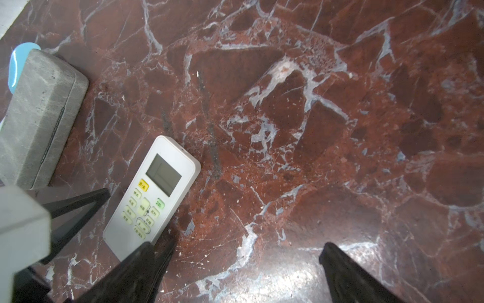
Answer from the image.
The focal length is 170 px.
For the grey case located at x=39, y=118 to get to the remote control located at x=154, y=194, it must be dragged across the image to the right.
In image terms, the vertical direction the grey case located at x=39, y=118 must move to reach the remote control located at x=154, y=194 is down.
